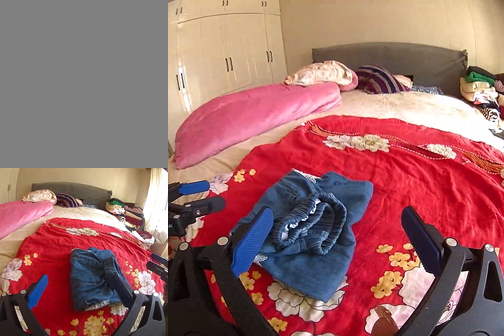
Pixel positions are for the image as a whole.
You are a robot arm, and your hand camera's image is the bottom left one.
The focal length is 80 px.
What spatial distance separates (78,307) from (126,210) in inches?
77.95

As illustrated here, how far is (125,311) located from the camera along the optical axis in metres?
0.166

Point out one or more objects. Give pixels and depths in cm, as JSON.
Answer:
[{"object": "blue denim pants", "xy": [90, 276], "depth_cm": 20.2}, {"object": "red flowered bedspread", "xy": [55, 245], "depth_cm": 30.8}]

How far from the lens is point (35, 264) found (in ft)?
0.751

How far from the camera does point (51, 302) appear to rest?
0.509ft

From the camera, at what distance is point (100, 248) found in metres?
0.375

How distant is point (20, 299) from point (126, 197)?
2862 millimetres

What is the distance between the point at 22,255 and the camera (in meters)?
0.221

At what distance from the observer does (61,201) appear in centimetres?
124.6

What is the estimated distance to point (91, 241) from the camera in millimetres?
400

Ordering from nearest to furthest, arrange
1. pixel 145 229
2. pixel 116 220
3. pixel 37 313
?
pixel 37 313 < pixel 116 220 < pixel 145 229

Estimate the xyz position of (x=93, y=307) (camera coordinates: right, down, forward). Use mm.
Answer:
(23, 125, 146)

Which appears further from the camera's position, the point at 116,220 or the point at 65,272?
the point at 116,220

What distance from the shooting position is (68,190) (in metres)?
1.489

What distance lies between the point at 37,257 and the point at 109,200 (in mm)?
2173

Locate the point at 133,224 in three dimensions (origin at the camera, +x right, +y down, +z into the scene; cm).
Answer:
(115.5, -64.3, 153.0)

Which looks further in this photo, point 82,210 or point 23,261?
point 82,210

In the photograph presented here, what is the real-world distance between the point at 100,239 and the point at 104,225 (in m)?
0.324
